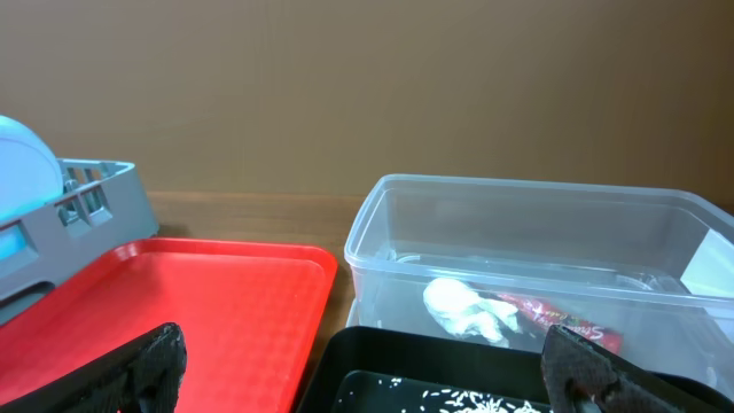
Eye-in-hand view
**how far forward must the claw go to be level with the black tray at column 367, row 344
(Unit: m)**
About 0.156 meters along the axis.

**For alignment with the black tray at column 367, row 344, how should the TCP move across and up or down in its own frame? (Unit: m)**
Shift 0.002 meters right and 0.157 meters down.

